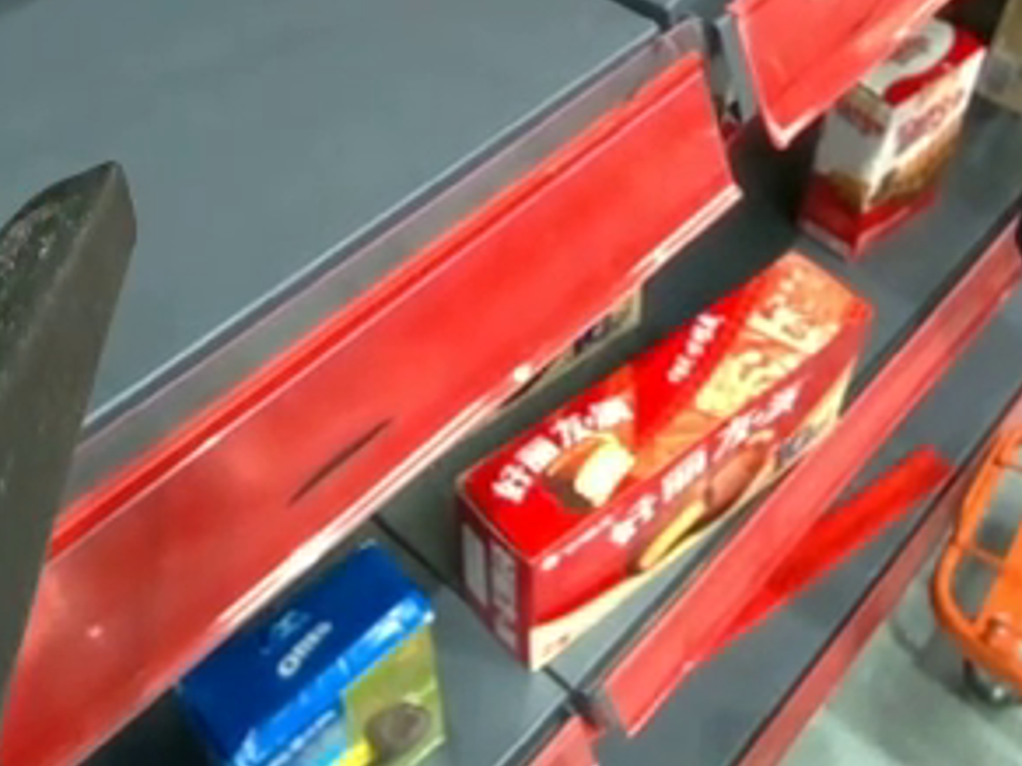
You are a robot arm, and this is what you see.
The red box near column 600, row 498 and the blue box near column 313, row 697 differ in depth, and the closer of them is the blue box.
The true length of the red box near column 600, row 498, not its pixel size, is 25.6 cm.
